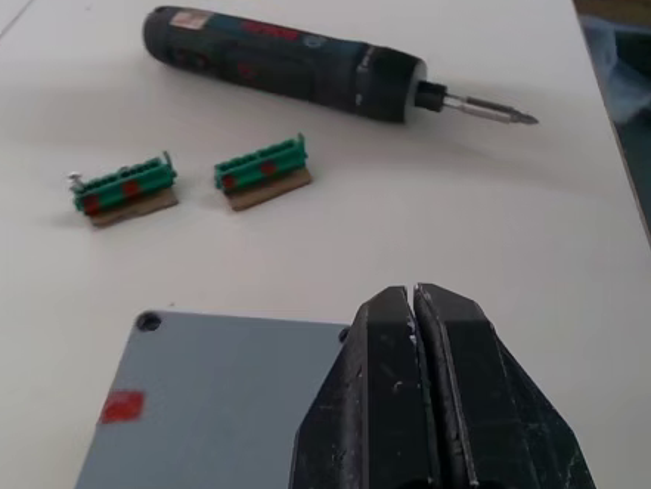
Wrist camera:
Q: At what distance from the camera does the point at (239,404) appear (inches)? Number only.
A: 6.3
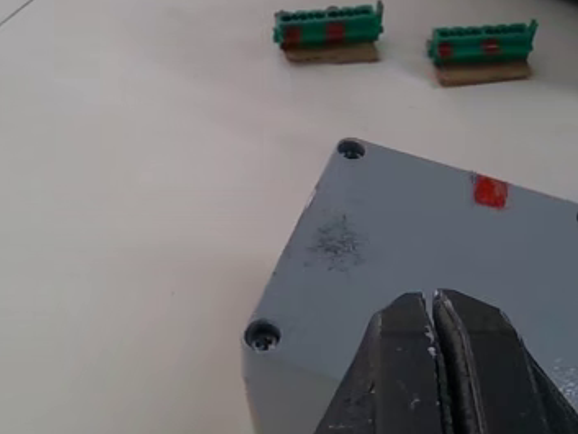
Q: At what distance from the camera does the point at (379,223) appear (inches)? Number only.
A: 6.1
